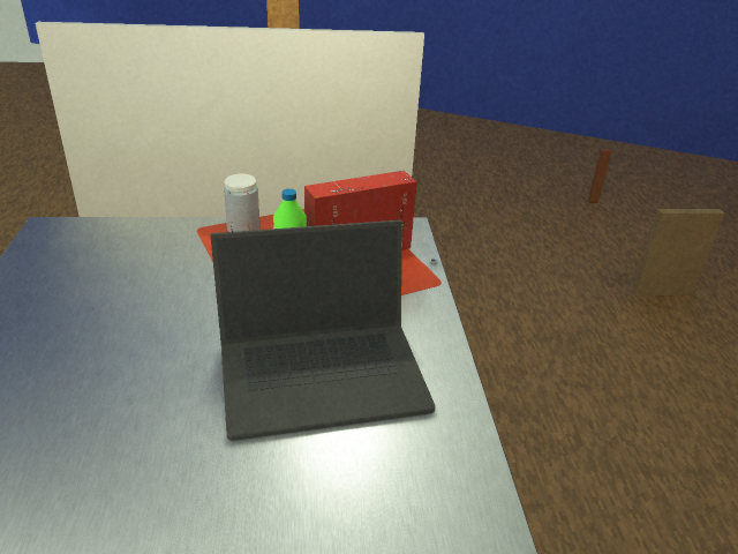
The point at x=258, y=353 or the jar at x=241, y=203, which one's closer?
The point at x=258, y=353.

Estimate the distance between the camera and the laptop at x=314, y=329.
122 cm.

For the point at x=331, y=315 and the point at x=355, y=218, which is farther from the camera?
The point at x=355, y=218.

Looking at this photo, what's the depth of the point at x=278, y=245?
115 cm.

the depth at the point at x=612, y=487?
205 cm.

In this picture, how far from the camera is the point at x=306, y=300?
120 cm.

Taking depth into account, what's the distance between the jar at x=241, y=203 and the laptop at x=314, y=329?
42 cm.

How far does the point at x=278, y=313 lie from the point of view of this shot?
119 cm.

